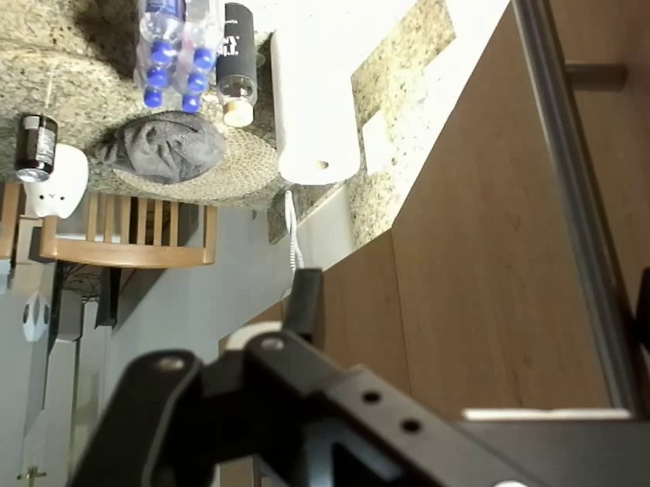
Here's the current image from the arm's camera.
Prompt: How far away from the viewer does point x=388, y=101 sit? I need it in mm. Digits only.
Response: 1152

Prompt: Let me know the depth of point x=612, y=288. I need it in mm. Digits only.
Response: 150

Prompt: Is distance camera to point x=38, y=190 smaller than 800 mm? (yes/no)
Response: No

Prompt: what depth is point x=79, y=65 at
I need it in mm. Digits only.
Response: 1040

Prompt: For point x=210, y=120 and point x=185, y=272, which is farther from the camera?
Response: point x=185, y=272

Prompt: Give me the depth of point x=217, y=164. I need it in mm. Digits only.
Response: 1284

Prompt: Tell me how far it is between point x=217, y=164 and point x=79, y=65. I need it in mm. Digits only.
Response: 340

